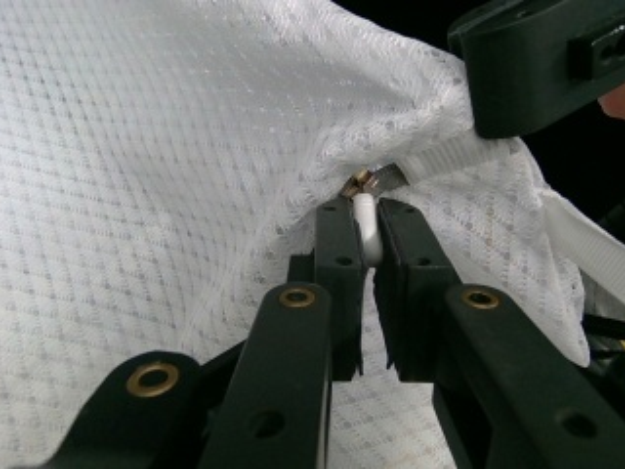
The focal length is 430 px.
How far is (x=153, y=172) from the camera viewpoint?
6.45 inches

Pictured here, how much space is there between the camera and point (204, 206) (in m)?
0.157

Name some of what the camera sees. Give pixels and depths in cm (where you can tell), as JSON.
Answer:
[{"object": "little metal slider", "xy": [362, 180], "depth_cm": 11.2}, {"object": "white strap", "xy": [598, 256]}]

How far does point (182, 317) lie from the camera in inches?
5.88

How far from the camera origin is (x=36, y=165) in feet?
0.538

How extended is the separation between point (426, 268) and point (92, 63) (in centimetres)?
16.3

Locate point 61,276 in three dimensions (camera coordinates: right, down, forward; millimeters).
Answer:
(-84, 14, 147)

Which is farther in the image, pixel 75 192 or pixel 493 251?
pixel 75 192

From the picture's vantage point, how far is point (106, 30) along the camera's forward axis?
172mm

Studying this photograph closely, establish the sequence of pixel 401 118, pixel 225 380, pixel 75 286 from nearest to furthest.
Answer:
pixel 225 380 → pixel 401 118 → pixel 75 286

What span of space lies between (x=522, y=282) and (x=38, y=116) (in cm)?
18.6

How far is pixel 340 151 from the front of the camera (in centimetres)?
10.4

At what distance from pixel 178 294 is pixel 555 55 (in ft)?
0.437

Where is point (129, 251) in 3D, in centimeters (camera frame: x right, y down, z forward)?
(-6.6, 0.6, 15.7)

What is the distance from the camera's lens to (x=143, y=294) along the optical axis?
0.500ft

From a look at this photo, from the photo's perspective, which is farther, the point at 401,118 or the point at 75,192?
the point at 75,192

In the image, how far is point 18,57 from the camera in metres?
0.178

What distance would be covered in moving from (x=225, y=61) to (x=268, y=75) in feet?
0.069
